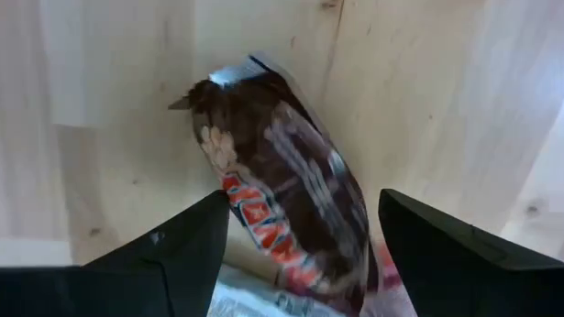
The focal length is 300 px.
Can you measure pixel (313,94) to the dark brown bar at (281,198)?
0.037 m

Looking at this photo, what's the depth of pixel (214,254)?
0.088 m

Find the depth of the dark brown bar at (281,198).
0.094 m

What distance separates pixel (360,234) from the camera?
0.104 m

